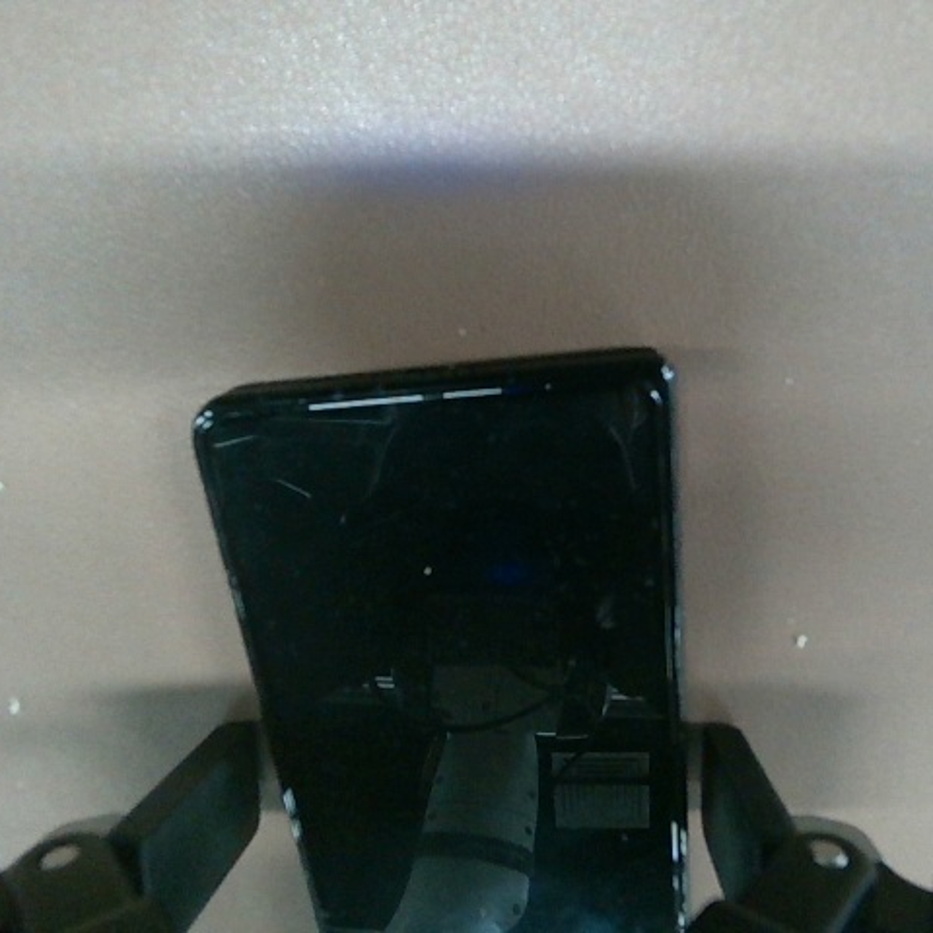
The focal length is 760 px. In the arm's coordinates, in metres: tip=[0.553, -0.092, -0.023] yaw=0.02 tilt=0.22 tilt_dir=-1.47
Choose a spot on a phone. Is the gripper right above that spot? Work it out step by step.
Phone: pixel (465, 642)
Spot straight below the gripper: (488, 743)
Offset right in the image ≈ -0.001 m
Offset up in the image ≈ 0.045 m
Image right, in the arm's axes = (cos(yaw), sin(yaw)) = (cos(0.02), sin(0.02)) = (1.000, 0.020)
Image up, in the arm's axes = (-sin(yaw), cos(yaw)) = (-0.020, 1.000)
Move = offset right × image right + offset up × image up = -0.001 × (1.000, 0.020) + 0.045 × (-0.020, 1.000) = (-0.002, 0.045) m
New position = tip + move = (0.553, -0.092) + (-0.002, 0.045) = (0.551, -0.047) m
Length of the move = √((-0.002)² + 0.045²) = 0.045 m
Lined up (within 0.02 m)? 0.045 ≥ 0.02, so no
